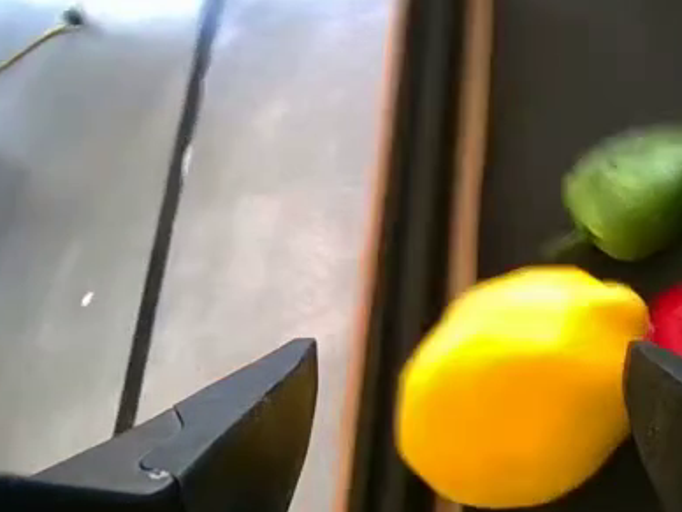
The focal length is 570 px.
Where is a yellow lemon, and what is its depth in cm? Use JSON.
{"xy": [517, 387], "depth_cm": 13.2}
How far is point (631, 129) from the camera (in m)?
0.181
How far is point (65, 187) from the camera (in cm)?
191.4
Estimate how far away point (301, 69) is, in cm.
150.3
